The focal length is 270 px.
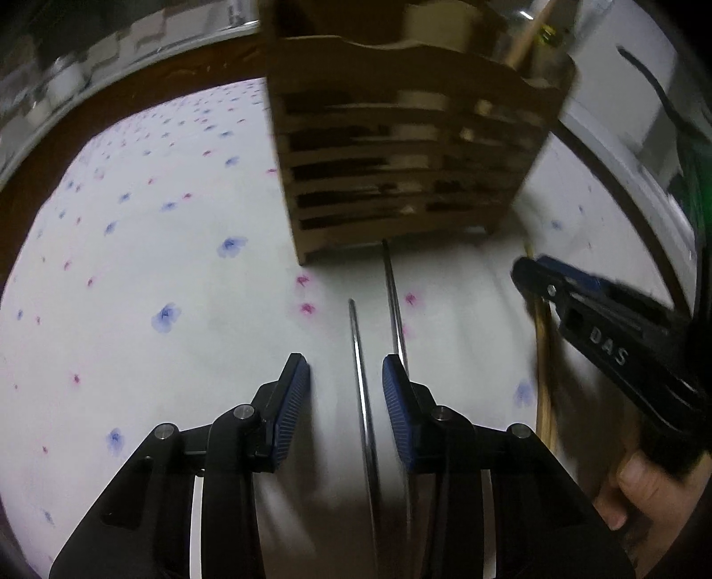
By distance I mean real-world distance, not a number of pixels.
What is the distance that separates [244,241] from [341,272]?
0.205 feet

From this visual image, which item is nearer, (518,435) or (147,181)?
(518,435)

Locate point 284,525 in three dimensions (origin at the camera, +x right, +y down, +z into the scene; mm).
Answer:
(-25, 101, 86)

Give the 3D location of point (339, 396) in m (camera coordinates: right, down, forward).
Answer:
(-0.002, 0.046, 0.117)

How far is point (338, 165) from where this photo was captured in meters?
0.10

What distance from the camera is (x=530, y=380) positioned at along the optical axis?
0.12m

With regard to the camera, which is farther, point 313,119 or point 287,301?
point 287,301

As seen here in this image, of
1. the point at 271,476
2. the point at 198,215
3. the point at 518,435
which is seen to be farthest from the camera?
the point at 198,215

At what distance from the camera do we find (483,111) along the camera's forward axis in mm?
86

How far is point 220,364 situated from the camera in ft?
0.40

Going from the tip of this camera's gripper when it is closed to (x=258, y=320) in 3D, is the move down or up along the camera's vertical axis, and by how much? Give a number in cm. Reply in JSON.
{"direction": "up", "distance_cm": 2.1}

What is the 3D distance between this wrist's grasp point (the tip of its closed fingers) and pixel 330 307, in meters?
0.03

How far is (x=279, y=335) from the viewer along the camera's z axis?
0.13 metres

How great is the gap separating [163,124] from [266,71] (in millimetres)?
325

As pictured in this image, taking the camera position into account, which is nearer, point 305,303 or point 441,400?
point 441,400

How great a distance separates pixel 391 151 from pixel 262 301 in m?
0.10

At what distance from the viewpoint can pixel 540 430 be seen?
10.7 cm

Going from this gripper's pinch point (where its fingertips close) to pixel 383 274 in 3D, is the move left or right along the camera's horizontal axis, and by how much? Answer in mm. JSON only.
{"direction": "right", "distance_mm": 22}

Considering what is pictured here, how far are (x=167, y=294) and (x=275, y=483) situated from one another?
0.12m

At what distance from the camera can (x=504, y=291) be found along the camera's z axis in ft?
0.49

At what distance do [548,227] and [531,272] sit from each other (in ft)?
0.35

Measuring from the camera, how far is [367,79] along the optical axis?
7.0cm

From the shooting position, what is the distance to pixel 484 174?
4.79 inches

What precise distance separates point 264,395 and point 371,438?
0.05 m

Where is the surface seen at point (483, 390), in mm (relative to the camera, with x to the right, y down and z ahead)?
(71, 49, 120)

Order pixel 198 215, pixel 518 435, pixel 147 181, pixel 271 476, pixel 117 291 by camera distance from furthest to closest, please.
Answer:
pixel 147 181, pixel 198 215, pixel 117 291, pixel 271 476, pixel 518 435

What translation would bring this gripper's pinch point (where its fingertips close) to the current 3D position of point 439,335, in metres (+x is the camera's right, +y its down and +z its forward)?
(0.050, -0.013, 0.003)
